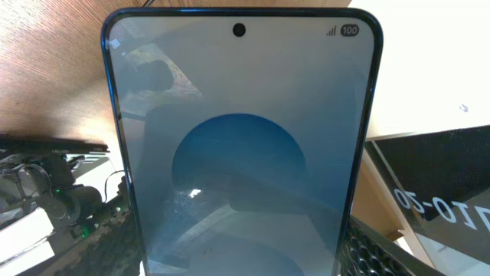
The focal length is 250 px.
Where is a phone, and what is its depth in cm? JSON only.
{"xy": [242, 83], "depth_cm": 7.1}
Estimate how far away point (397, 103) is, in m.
0.654
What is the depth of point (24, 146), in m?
0.426
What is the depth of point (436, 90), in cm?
51.7
